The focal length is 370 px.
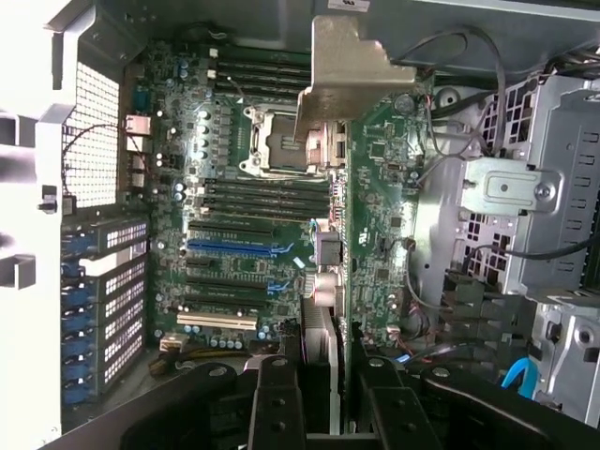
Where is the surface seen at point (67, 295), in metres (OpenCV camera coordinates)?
(-0.175, 0.050, 0.277)

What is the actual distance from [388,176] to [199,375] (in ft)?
1.10

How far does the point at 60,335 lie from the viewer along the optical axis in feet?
0.84

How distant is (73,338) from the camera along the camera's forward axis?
0.29m

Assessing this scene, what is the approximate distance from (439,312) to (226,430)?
320 millimetres

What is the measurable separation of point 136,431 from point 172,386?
17 mm

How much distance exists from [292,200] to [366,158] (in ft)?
0.29

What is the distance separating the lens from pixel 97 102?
30.5cm

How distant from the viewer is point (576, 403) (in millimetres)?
309

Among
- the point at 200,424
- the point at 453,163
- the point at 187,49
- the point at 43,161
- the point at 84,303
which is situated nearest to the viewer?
the point at 200,424

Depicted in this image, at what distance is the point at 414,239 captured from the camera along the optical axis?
0.42 m

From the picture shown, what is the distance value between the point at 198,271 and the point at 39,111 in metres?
0.24

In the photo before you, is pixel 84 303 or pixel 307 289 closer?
pixel 84 303

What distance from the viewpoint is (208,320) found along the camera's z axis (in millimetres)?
399

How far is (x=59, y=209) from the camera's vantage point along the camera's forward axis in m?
0.24

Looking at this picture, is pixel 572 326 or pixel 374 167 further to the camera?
pixel 374 167

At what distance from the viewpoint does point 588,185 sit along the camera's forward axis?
0.32 metres

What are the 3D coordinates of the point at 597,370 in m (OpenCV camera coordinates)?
(0.240, 0.114, 0.294)

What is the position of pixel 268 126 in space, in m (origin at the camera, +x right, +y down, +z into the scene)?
(-0.031, -0.106, 0.379)

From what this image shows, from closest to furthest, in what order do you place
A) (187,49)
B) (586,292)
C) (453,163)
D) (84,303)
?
(84,303) → (586,292) → (187,49) → (453,163)

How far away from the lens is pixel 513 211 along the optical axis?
322mm

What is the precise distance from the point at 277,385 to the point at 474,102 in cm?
40.8
